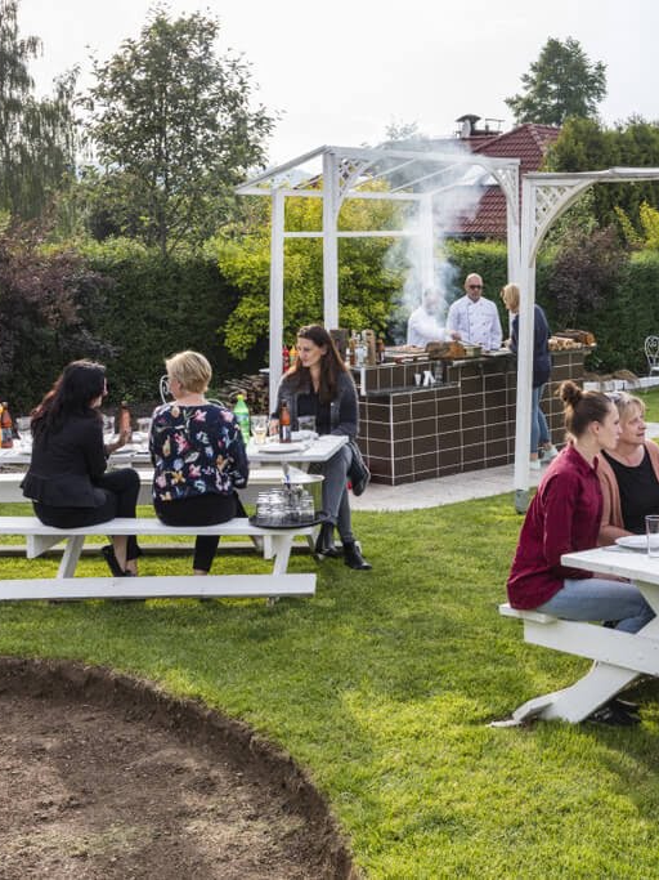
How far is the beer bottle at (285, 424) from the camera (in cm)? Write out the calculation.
Endpoints: (284, 401), (285, 442)
Actual size ≈ 24.0 cm
Size in the image = √((285 - 284)² + (442 - 401)²) = 41 px
Focal length ≈ 1310 px
Distance = focal length × actual size / size in the image = 1310 × 24.0 / 41 = 766.8 cm
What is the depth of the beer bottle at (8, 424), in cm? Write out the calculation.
Endpoints: (7, 402), (8, 447)
Actual size ≈ 26.7 cm
Size in the image = √((8 - 7)² + (447 - 402)²) = 45 px
Distance = focal length × actual size / size in the image = 1310 × 26.7 / 45 = 777.3 cm
